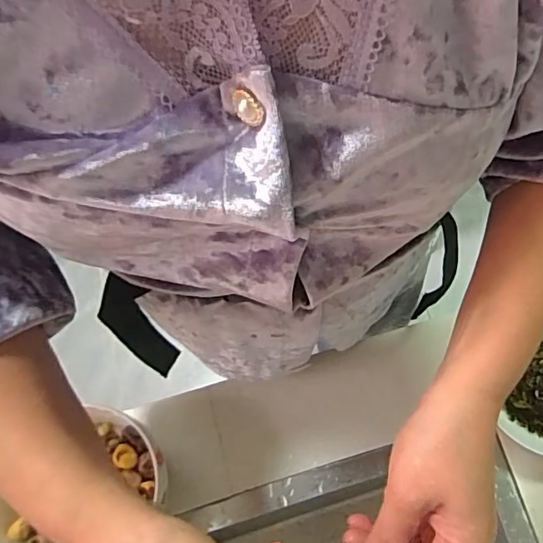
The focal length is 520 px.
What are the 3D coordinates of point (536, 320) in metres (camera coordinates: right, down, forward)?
(0.149, 0.028, 0.272)

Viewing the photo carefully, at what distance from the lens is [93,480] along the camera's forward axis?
274 millimetres

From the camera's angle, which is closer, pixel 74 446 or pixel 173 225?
pixel 173 225

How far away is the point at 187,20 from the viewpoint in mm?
202

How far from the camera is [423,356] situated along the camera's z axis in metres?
0.53

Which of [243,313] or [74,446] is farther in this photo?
[243,313]

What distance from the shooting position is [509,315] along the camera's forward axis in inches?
10.83

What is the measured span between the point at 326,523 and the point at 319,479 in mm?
177

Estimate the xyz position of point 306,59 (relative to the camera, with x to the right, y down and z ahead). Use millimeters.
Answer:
(15, -79, 203)

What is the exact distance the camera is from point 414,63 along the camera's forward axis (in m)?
0.20

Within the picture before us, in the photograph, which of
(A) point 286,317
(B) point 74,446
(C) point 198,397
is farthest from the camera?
(C) point 198,397

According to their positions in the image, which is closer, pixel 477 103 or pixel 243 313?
pixel 477 103

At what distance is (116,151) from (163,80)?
0.107 ft

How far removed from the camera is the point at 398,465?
10.42 inches

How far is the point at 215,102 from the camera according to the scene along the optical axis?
219mm

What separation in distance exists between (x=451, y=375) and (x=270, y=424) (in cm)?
29.6

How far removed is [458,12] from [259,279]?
0.16m

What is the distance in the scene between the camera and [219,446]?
20.62 inches

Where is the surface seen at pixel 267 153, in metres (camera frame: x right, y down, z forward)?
(0.000, -0.046, 0.213)

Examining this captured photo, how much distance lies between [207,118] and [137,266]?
0.12 meters

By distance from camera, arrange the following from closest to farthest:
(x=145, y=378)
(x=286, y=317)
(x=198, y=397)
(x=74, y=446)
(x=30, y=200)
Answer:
(x=30, y=200) → (x=74, y=446) → (x=286, y=317) → (x=198, y=397) → (x=145, y=378)

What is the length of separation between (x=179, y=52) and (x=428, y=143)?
0.11 metres

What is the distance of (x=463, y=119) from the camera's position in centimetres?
22.2
